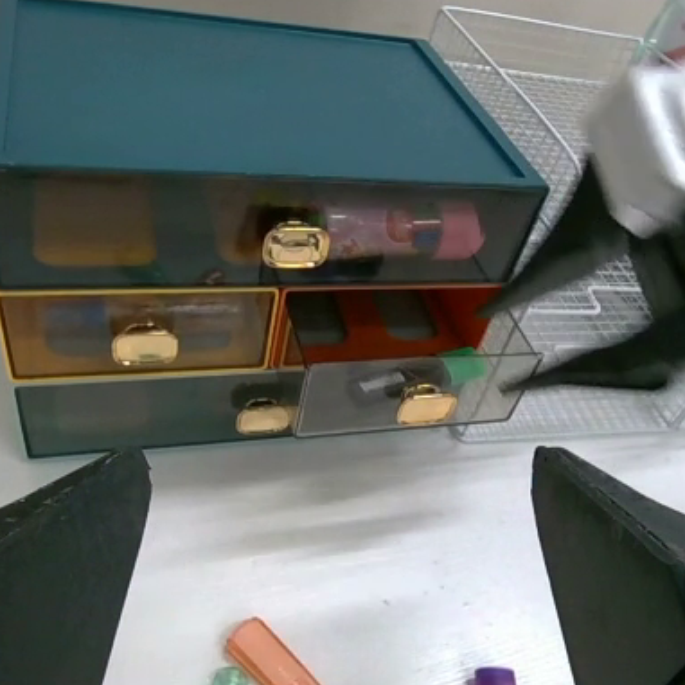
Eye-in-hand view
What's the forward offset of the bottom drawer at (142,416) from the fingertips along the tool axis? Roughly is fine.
~21 cm
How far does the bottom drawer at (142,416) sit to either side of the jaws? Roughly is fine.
14 cm left
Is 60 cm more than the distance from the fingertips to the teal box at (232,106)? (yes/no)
Yes
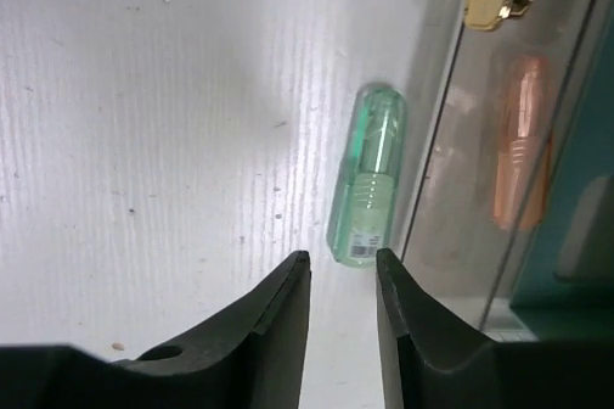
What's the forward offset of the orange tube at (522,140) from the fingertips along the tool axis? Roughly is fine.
~9 cm
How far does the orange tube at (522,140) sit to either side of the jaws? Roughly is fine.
9 cm right
